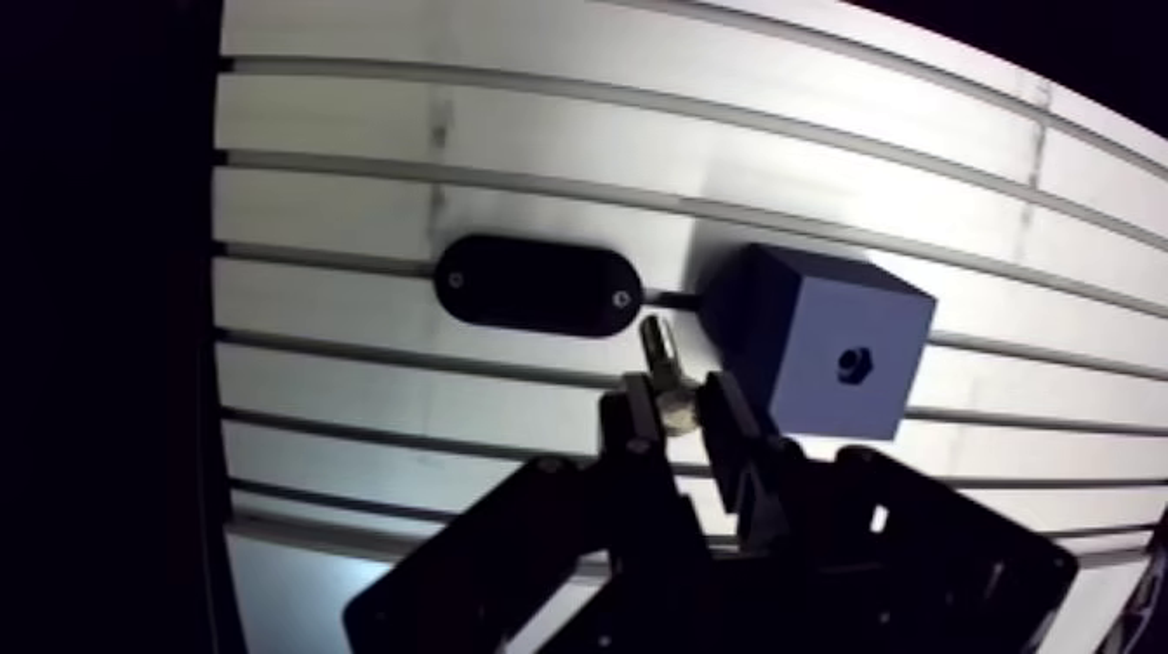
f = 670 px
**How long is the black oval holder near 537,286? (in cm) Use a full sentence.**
Along its longest axis, the black oval holder near 537,286 measures 10.6 cm.

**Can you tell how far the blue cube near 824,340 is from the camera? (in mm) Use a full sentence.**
From the lens, the blue cube near 824,340 is about 278 mm away.

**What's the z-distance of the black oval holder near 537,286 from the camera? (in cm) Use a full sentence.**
The black oval holder near 537,286 has a depth from the camera of 32.6 cm.

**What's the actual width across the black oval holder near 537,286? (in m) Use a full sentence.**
The true width of the black oval holder near 537,286 is 0.045 m.

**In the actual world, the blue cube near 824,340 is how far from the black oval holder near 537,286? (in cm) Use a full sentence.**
The 3D distance between the blue cube near 824,340 and the black oval holder near 537,286 comes to 13.9 cm.

